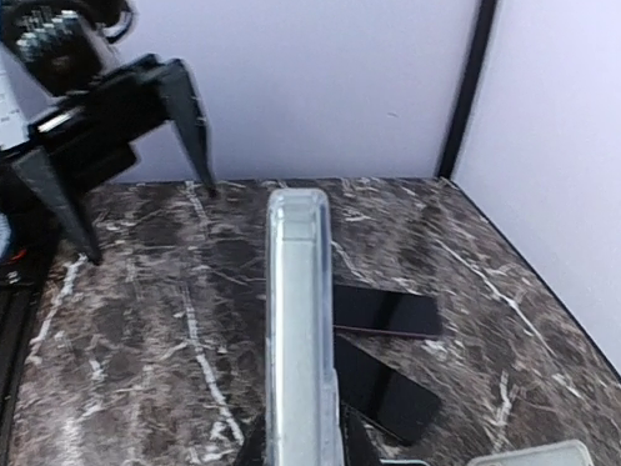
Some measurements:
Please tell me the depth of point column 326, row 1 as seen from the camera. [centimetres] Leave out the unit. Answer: 64.4
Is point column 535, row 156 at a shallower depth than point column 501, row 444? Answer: No.
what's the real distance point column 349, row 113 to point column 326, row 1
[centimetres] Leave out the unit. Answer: 21.4
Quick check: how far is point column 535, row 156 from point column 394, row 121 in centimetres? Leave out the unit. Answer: 28.7
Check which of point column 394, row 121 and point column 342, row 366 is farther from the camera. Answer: point column 394, row 121
